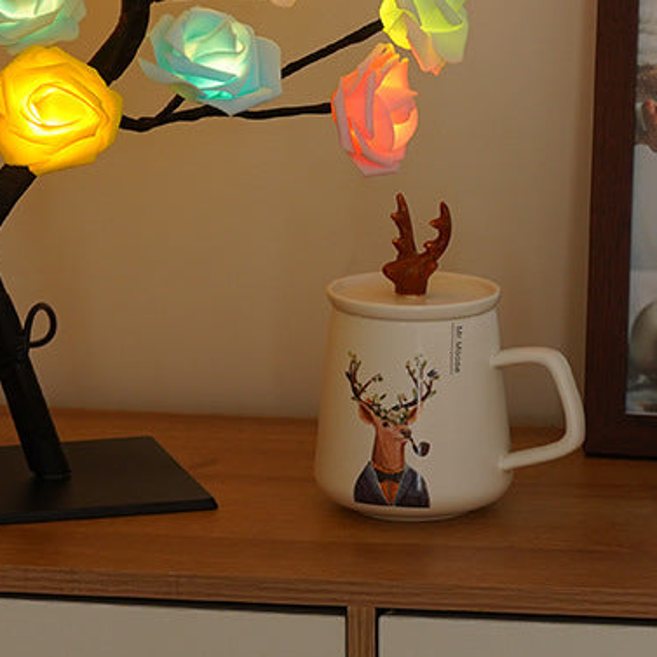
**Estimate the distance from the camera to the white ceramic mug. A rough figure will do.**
Around 1.07 m

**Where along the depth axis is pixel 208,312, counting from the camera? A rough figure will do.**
Around 1.27 m

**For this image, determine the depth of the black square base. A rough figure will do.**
Around 1.09 m

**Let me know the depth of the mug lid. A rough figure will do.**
Around 1.07 m

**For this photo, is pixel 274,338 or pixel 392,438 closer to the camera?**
Pixel 392,438

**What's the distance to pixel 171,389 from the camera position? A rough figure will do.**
Around 1.27 m

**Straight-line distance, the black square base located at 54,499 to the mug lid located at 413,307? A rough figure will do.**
Around 0.19 m

